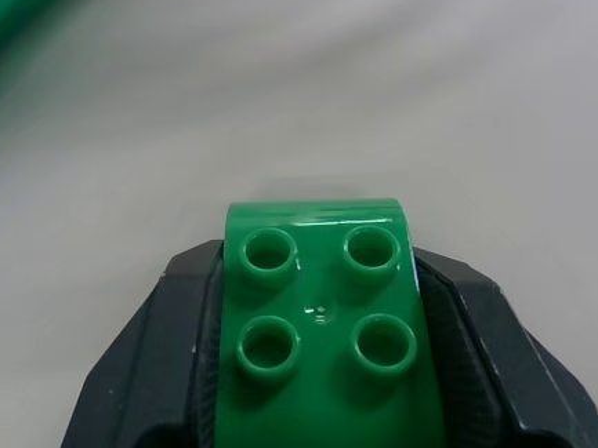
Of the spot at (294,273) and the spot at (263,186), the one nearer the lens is the spot at (294,273).
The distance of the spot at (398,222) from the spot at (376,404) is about 3.1 cm.
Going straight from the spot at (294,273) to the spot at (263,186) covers 4.6 cm.
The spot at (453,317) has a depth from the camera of 7.1 cm.
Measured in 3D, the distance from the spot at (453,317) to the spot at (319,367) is 1.9 cm.
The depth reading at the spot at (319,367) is 7.5 cm.
